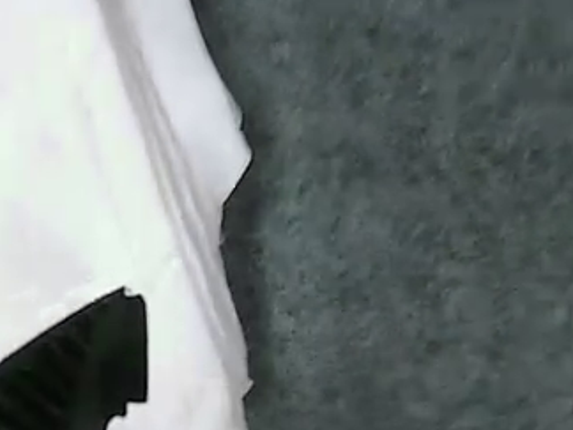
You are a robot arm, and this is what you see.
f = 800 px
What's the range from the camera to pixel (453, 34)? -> Roughly 22.7 cm from the viewpoint.
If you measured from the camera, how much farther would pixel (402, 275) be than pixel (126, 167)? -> 4.6 cm farther.
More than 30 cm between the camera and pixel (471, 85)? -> no
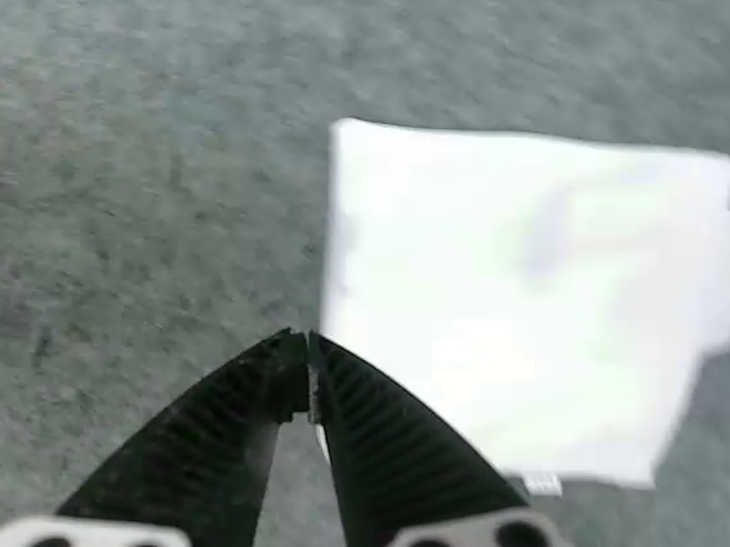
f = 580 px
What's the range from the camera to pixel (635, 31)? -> Roughly 24.7 cm from the viewpoint.
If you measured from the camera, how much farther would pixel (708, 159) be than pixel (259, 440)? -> 12.6 cm farther.
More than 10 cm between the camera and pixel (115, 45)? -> yes
